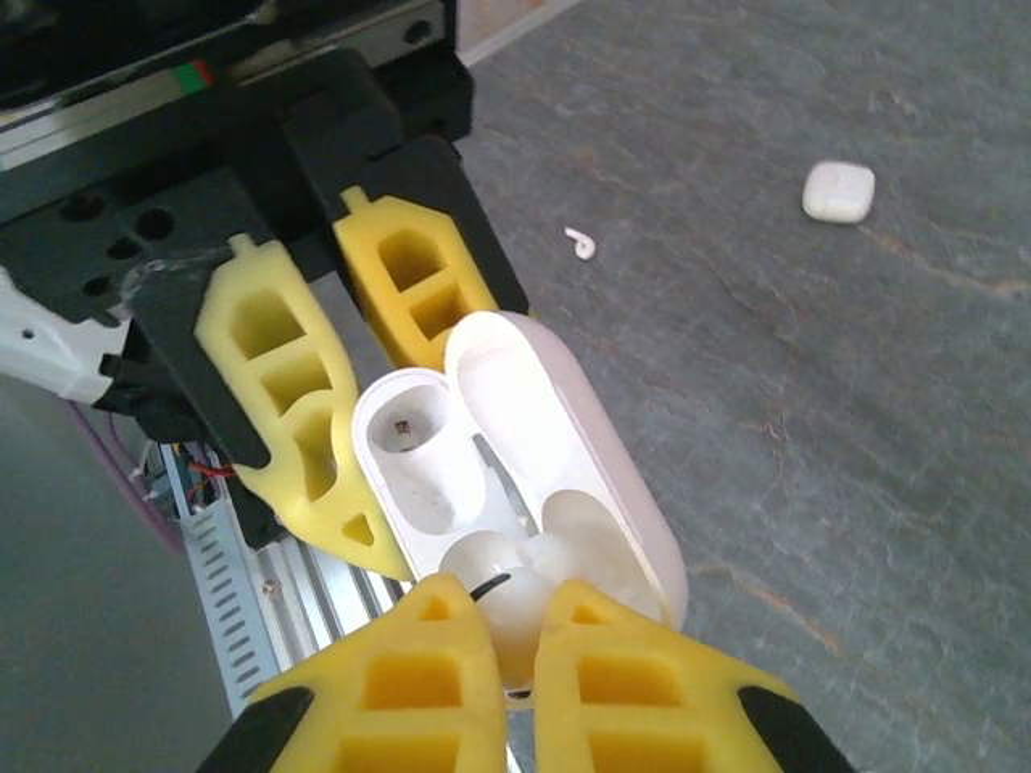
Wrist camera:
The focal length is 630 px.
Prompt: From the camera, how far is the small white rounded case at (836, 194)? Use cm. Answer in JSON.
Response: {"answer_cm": 44.0}

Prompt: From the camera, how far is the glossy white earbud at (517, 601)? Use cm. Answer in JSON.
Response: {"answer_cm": 9.0}

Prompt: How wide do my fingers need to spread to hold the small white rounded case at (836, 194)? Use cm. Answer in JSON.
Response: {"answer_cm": 4.6}

